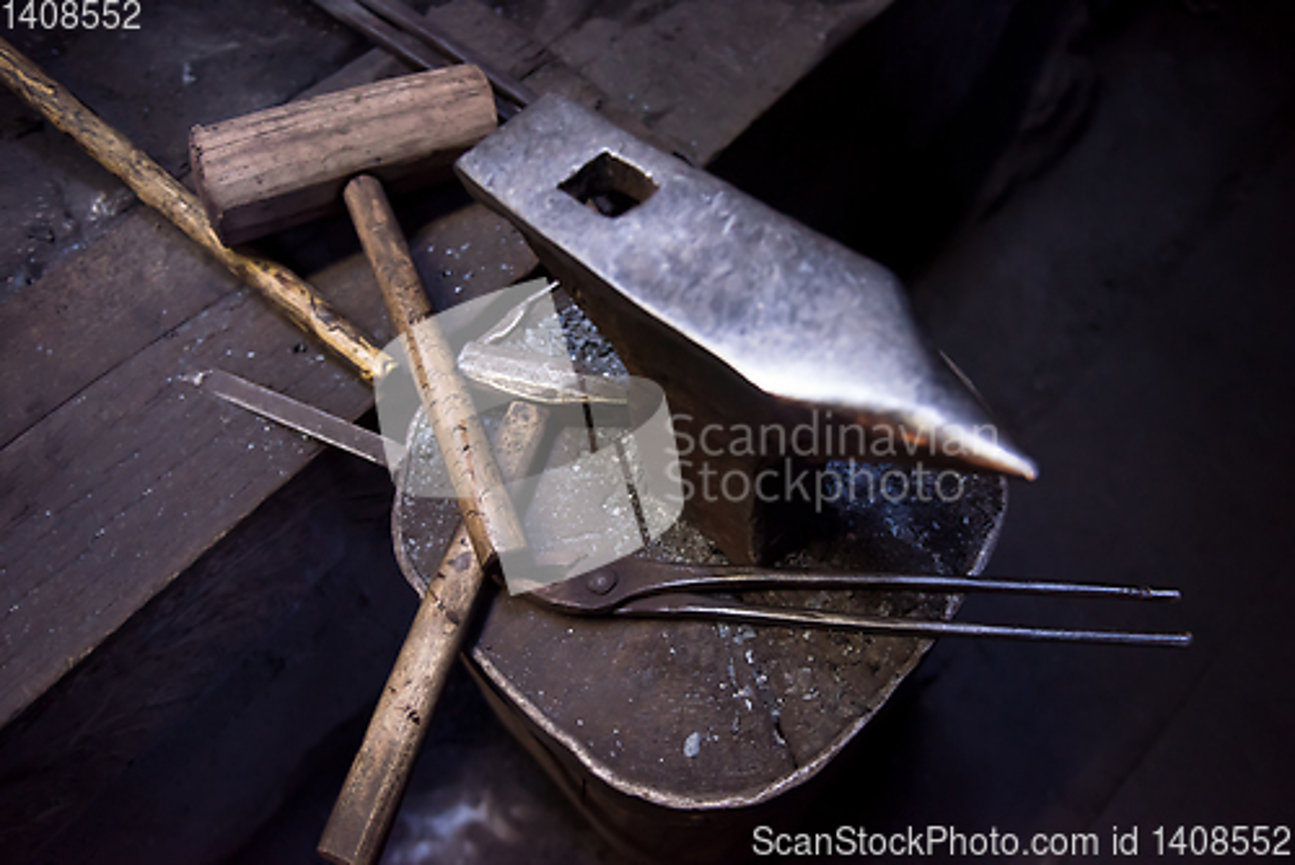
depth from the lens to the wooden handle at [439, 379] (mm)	564
